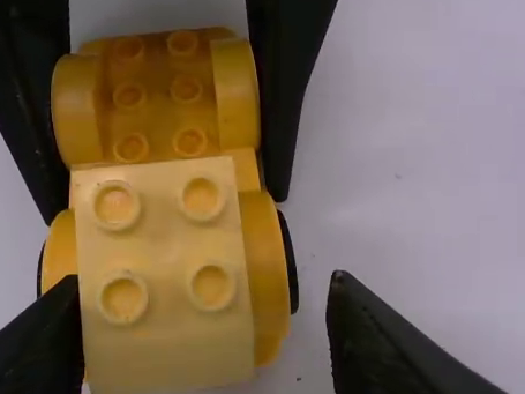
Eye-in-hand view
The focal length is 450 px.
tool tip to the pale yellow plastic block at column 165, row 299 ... 1.1 centimeters
